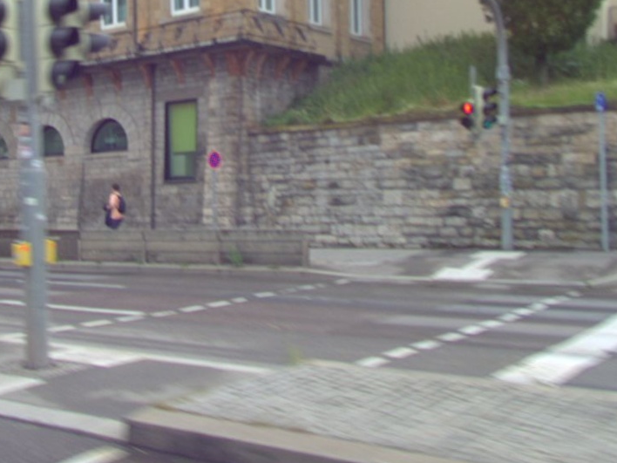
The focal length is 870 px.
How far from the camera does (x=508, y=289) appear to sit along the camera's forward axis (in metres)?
15.4

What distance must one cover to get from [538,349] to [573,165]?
11.6 metres

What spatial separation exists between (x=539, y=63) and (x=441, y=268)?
9.07 meters

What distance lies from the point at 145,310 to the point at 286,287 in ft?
12.6

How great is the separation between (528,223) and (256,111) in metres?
7.90

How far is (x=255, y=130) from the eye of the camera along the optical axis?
23.7 metres

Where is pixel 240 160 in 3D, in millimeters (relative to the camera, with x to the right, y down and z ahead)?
(-1861, -1881, 23738)

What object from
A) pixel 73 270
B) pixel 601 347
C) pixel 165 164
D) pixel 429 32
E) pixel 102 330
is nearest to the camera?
pixel 601 347

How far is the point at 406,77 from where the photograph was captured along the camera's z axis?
2387cm

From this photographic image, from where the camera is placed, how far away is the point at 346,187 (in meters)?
22.5

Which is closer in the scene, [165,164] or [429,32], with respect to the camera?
[165,164]

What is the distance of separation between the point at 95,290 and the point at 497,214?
956cm

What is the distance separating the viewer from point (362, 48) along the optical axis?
30816 millimetres

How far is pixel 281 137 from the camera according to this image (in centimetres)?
2336

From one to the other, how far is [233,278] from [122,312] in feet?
19.9

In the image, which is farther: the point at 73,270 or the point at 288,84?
the point at 288,84

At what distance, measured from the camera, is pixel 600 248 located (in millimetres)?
19482

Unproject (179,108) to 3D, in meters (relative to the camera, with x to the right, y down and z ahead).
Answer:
(-3.71, -3.46, 24.96)

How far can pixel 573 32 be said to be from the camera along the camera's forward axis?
24.0 meters

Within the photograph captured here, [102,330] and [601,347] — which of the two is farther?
[102,330]

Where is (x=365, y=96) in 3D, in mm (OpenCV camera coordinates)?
(1460, -3520, 24029)

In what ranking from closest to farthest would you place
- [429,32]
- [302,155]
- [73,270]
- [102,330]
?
[102,330] → [73,270] → [302,155] → [429,32]

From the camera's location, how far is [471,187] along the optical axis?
2103cm
